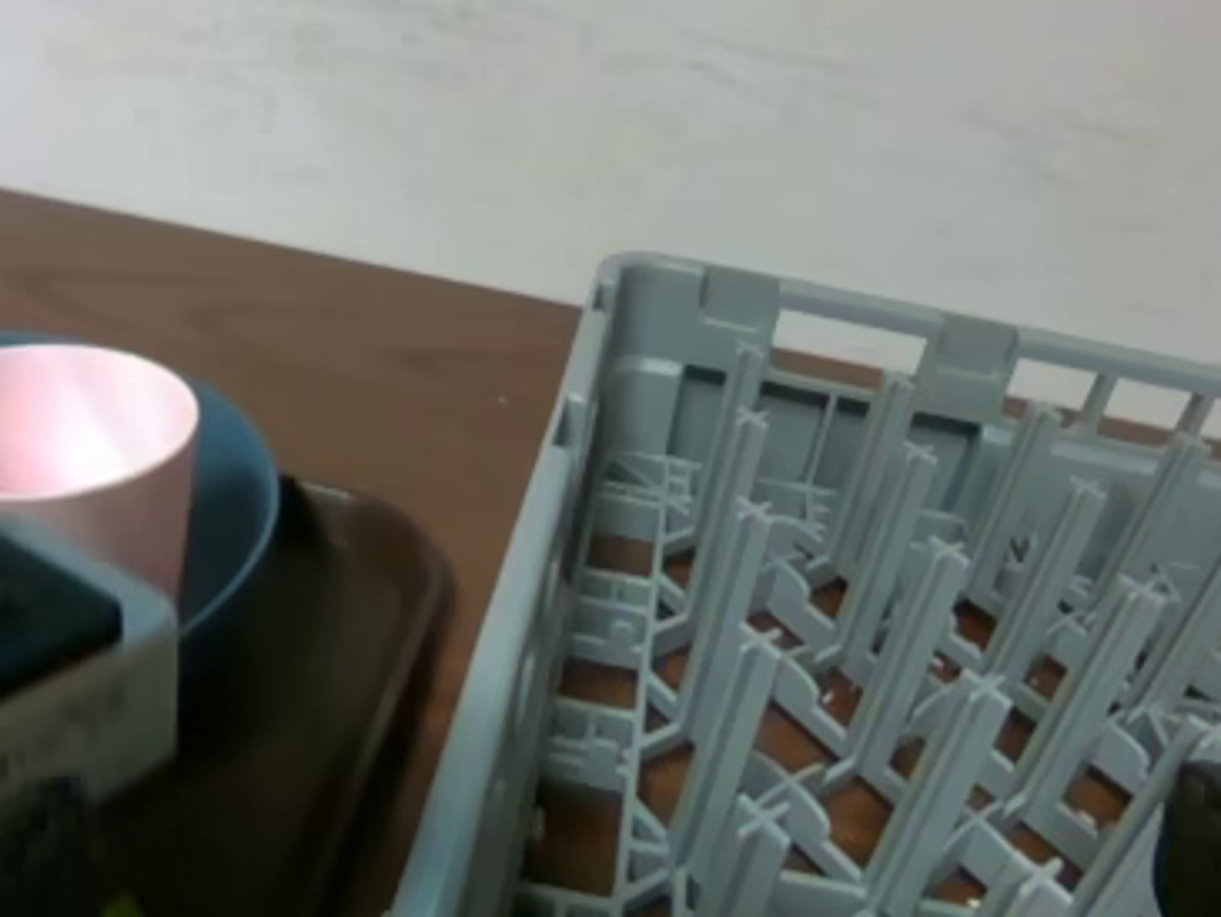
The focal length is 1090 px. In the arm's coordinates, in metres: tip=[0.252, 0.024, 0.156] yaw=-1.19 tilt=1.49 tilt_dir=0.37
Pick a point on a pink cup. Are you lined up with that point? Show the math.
Pink cup: pixel (68, 416)
Spot straight below the gripper: below the picture
Error right in the picture ≈ -0.141 m
Error up in the picture ≈ 0.204 m
Picture right, in the arm's axes = (cos(yaw), sin(yaw)) = (cos(-1.19), sin(-1.19)) = (0.372, -0.928)
Picture up, in the arm's axes = (-sin(yaw), cos(yaw)) = (0.928, 0.372)
Move = error right × picture right + error up × picture up = -0.141 × (0.372, -0.928) + 0.204 × (0.928, 0.372) = (0.137, 0.207) m
New position = tip + move = (0.252, 0.024) + (0.137, 0.207) = (0.389, 0.231) m
Distance to move = √(0.137² + 0.207²) = 0.248 m
Lined up (within 0.02 m)? 0.248 ≥ 0.02, so no
